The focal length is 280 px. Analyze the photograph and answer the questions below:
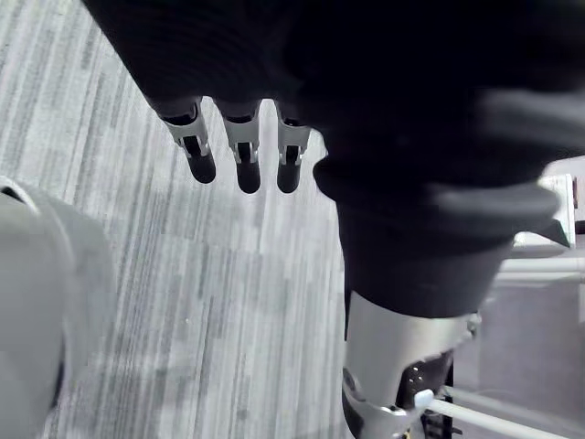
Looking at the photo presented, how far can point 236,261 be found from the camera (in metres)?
0.755

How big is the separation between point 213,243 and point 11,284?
54.8 centimetres

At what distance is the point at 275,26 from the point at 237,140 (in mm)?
106

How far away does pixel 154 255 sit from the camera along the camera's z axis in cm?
62.0

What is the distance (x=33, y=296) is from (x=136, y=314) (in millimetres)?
462

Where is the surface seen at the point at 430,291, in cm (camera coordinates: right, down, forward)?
(3.0, 1.5, 6.4)

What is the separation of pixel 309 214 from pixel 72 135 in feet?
2.105

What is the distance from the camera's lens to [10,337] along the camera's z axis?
0.165 m

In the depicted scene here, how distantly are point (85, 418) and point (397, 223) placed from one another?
0.743 metres

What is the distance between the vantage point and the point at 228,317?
0.736 metres

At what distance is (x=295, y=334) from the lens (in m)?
0.887

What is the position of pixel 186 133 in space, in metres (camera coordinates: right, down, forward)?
(-0.052, -0.044, 0.127)

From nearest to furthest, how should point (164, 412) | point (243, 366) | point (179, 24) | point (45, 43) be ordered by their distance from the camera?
point (179, 24) < point (45, 43) < point (164, 412) < point (243, 366)

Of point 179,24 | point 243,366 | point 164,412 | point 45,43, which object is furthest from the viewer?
point 243,366

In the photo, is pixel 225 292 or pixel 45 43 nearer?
pixel 45 43

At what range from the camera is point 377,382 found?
0.083m

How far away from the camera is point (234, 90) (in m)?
0.073

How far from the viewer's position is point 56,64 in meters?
0.511

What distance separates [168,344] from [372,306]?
0.692 meters

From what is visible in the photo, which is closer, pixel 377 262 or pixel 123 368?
pixel 377 262

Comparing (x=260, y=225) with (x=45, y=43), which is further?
(x=260, y=225)

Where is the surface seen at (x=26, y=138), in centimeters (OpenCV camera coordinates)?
(-48.6, -15.9, 48.3)

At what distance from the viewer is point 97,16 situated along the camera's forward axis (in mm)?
60
